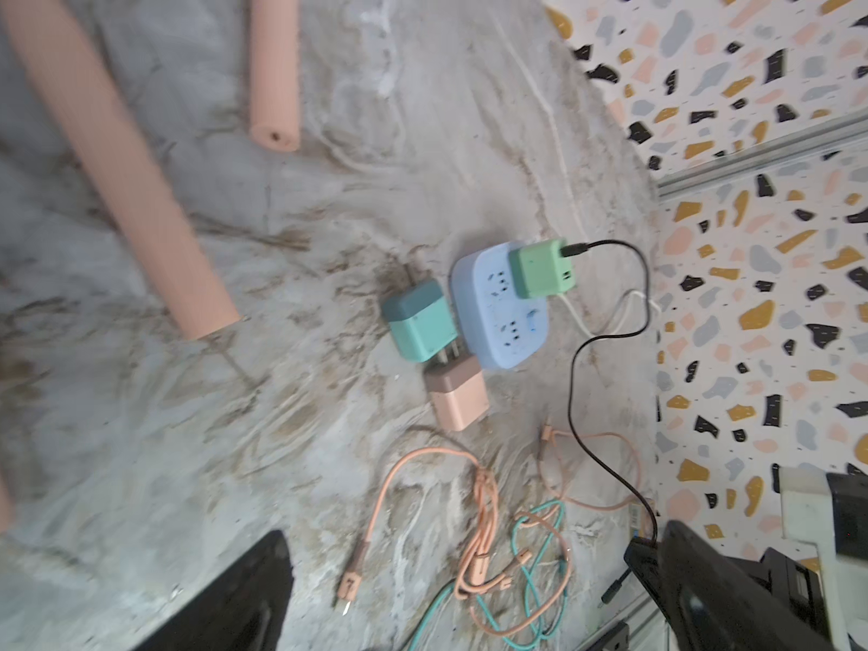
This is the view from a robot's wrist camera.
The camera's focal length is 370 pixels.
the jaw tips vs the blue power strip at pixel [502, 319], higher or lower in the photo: lower
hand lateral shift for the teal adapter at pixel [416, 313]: left by 4 centimetres
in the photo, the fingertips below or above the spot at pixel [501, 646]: above
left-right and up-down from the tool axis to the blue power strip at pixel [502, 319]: right by 3 centimetres, down by 4 centimetres
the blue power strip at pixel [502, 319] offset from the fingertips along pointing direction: 22 centimetres
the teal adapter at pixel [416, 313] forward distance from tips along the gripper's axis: 16 centimetres
